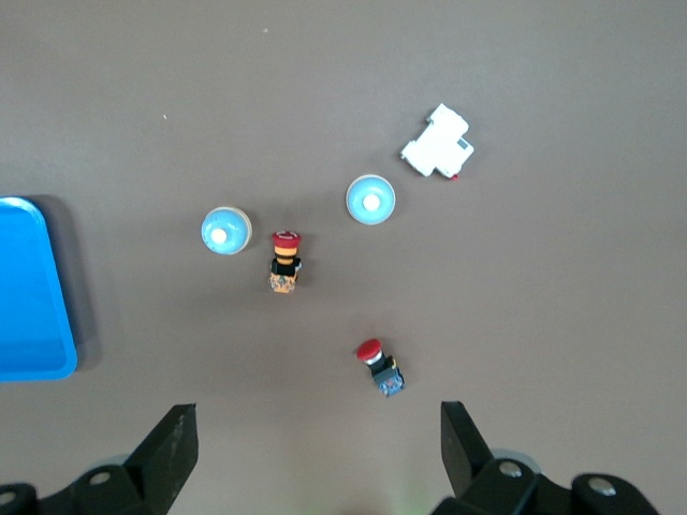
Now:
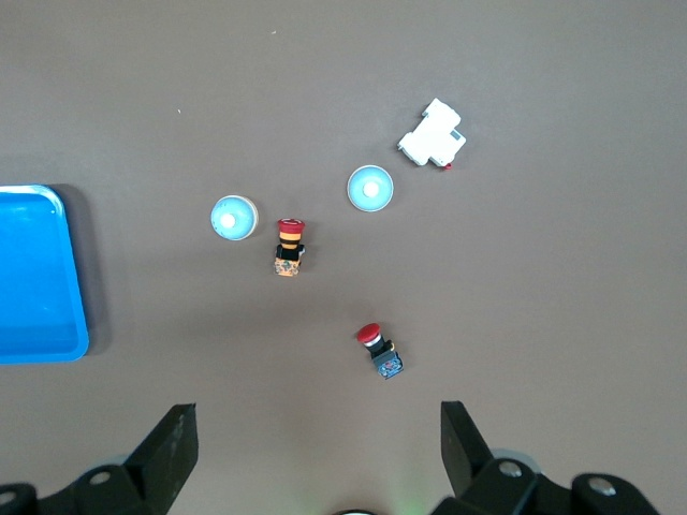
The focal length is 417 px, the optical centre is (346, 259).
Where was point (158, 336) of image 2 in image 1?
[149, 352]
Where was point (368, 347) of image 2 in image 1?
[369, 364]
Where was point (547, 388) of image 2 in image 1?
[554, 404]
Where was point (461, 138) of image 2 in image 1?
[468, 147]
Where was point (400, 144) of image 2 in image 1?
[403, 153]
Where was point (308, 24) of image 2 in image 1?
[303, 21]
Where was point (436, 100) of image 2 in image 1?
[442, 105]
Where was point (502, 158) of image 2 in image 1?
[512, 166]
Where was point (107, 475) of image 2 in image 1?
on the gripper
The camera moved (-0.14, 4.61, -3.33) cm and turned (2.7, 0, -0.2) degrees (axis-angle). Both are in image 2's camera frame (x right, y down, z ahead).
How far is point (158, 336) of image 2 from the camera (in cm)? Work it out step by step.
Match in image 1: (149, 352)
Lens distortion: small
Without the rotation = (149, 352) rotated by (-2.7, 0, 0.2) degrees = (146, 372)
Disparity in y = 372 − 336 = 36 px
Pixels from centre = 372 − 259 = 113 px
Depth = (focal length × move down − pixels from centre × move ahead) ÷ disparity = (417 × 4.61 − 113 × (-3.33)) ÷ 36 = (1922.37 − (-376.29)) ÷ 36 = 2298.66 ÷ 36 = 63.9 cm
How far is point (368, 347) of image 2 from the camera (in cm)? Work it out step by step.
Match in image 1: (369, 364)
Lens distortion: small
Without the rotation = (369, 364) rotated by (-2.7, 0, 0.2) degrees = (369, 385)
Disparity in y = 385 − 347 = 38 px
Pixels from centre = 385 − 259 = 126 px
Depth = (focal length × move down − pixels from centre × move ahead) ÷ disparity = (417 × 4.61 − 126 × (-3.33)) ÷ 38 = (1922.37 − (-419.58)) ÷ 38 = 2341.95 ÷ 38 = 61.6 cm
